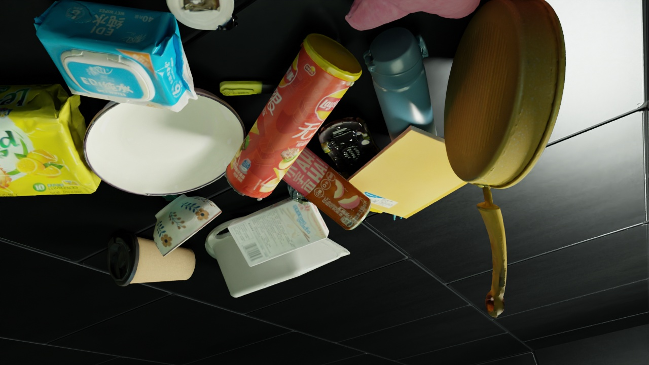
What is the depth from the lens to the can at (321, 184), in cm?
66.7
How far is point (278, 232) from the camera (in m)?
0.790
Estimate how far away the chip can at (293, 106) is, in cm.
56.0
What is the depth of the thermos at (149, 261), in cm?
85.1
